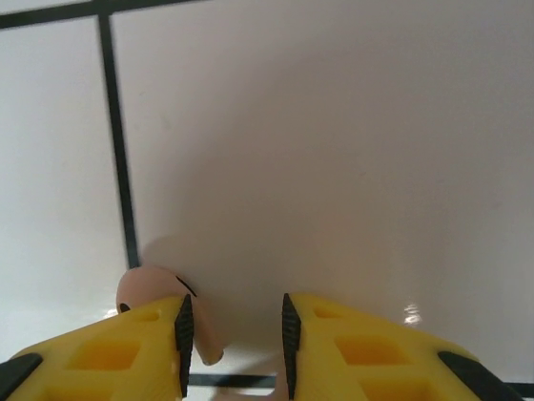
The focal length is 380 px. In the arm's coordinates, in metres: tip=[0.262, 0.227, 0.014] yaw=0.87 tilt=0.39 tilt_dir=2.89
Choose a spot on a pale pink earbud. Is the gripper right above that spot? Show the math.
Pale pink earbud: pixel (151, 288)
Where the gripper would land: (240, 305)
Gap right in the picture ~ -0.023 m
Gap up in the picture ~ 0.005 m
Picture right, in the arm's axes = (cos(yaw), sin(yaw)) = (cos(0.87), sin(0.87)) = (0.645, 0.764)
Picture up, in the arm's axes = (-sin(yaw), cos(yaw)) = (-0.764, 0.645)
Move = gap right * picture right + gap up * picture up = -0.023 * (0.645, 0.764) + 0.005 * (-0.764, 0.645) = (-0.019, -0.014) m
Goal = tip + move = (0.262, 0.227) + (-0.019, -0.014) = (0.243, 0.213) m
Distance to move = sqrt((-0.019)**2 + (-0.014)**2) = 0.024 m
Lined up (within 0.02 m)? 0.024 >= 0.02, so no
